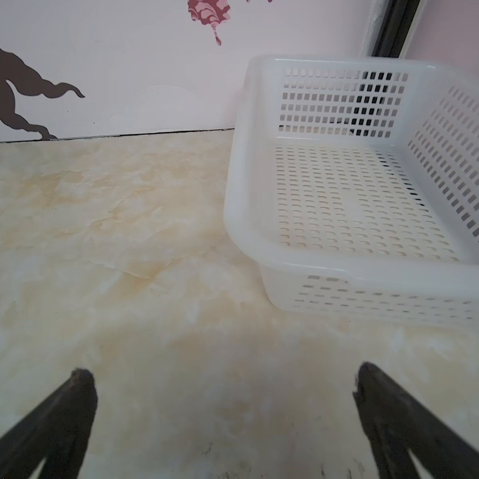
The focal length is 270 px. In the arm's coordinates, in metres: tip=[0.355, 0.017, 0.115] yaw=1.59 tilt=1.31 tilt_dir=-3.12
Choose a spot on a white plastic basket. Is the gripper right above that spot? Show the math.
White plastic basket: at (416, 203)
Spot straight below the gripper: (226, 451)
Offset right in the image ≈ 0.226 m
Offset up in the image ≈ 0.213 m
Image right, in the arm's axes = (cos(yaw), sin(yaw)) = (cos(1.59), sin(1.59)) = (-0.019, 1.000)
Image up, in the arm's axes = (-sin(yaw), cos(yaw)) = (-1.000, -0.019)
Move = offset right × image right + offset up × image up = 0.226 × (-0.019, 1.000) + 0.213 × (-1.000, -0.019) = (-0.217, 0.222) m
New position = tip + move = (0.355, 0.017) + (-0.217, 0.222) = (0.138, 0.239) m
Length of the move = √((-0.217)² + 0.222²) = 0.310 m
Lined up (within 0.02 m)? 0.310 ≥ 0.02, so no
